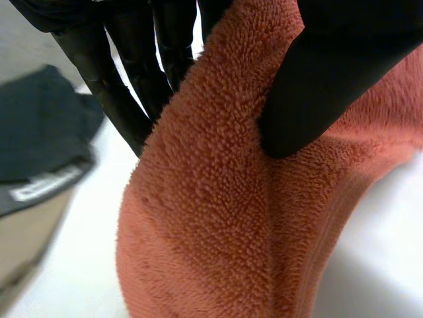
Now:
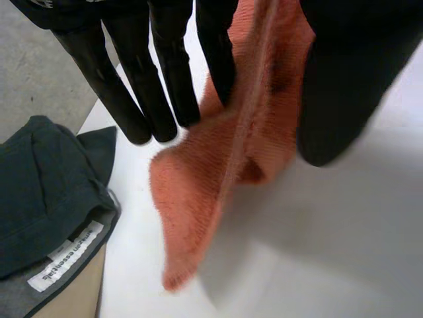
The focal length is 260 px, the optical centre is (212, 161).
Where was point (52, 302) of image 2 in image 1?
[24, 211]
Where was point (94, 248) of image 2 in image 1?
[66, 184]
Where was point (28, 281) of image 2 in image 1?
[9, 190]
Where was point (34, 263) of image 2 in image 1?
[16, 180]
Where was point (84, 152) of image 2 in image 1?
[81, 109]
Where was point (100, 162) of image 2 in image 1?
[91, 122]
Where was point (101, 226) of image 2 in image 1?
[76, 170]
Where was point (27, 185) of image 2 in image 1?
[28, 120]
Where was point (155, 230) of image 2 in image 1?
[116, 185]
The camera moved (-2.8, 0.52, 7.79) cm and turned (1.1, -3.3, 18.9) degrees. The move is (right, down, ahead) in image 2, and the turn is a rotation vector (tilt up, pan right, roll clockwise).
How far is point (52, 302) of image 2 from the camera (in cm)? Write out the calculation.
Match in image 1: (24, 211)
Lens distortion: small
Without the rotation = (24, 211) rotated by (-1.1, 3.3, -18.9) degrees = (71, 268)
Shift in y = 268 - 302 = -34 px
Pixels from centre = 268 - 161 = 107 px
Depth = (focal length * move down - pixels from centre * move ahead) / shift = (260 * 0.52 - 107 * 7.79) / (-34) = (135.2 - 833.53) / (-34) = -698.33 / (-34) = 20.5 cm
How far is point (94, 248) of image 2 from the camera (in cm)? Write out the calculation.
Match in image 1: (66, 184)
Lens distortion: small
Without the rotation = (66, 184) rotated by (-1.1, 3.3, -18.9) degrees = (100, 231)
Shift in y = 231 - 248 = -17 px
Pixels from centre = 231 - 161 = 70 px
Depth = (focal length * move down - pixels from centre * move ahead) / shift = (260 * 0.52 - 70 * 7.79) / (-17) = (135.2 - 545.3) / (-17) = -410.1 / (-17) = 24.1 cm
